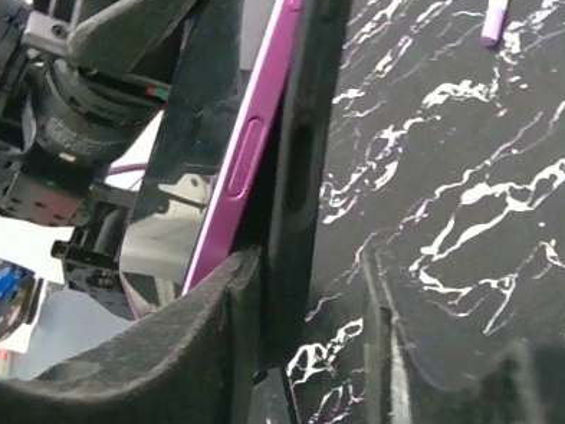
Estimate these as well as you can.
what is distance of pixel (x=503, y=99) to the camera
[A] 36 inches [B] 17 inches
Answer:
[B]
What's the depth to pixel (x=321, y=91)?
[A] 1 inch [B] 5 inches [C] 2 inches
Answer:
[B]
Quick one: depth of pixel (x=196, y=351)?
[A] 4 inches [B] 7 inches [C] 26 inches [D] 14 inches
Answer:
[A]
